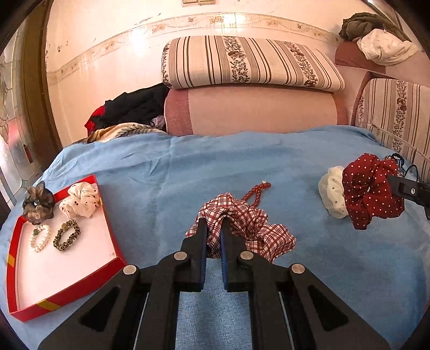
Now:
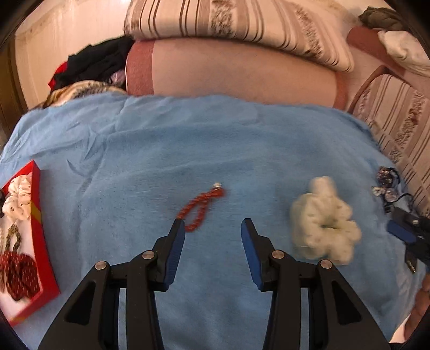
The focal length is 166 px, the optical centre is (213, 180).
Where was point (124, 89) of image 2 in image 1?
[165, 131]
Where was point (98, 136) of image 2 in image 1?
[161, 159]
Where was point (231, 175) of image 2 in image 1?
[271, 176]
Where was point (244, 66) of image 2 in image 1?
[261, 104]
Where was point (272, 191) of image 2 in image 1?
[302, 181]
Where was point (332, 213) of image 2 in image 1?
hidden
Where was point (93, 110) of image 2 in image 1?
[143, 145]
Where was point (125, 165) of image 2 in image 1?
[190, 176]
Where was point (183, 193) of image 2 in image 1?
[240, 188]
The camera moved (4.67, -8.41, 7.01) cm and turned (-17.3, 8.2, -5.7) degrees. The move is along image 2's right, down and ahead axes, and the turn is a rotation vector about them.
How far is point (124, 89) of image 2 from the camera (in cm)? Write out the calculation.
Same point in image 1: (165, 131)
Lens distortion: too large to triangulate
Depth ≈ 42.1 cm
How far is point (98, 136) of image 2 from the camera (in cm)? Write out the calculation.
Same point in image 1: (161, 159)
Lens distortion: too large to triangulate
Depth ≈ 25.0 cm
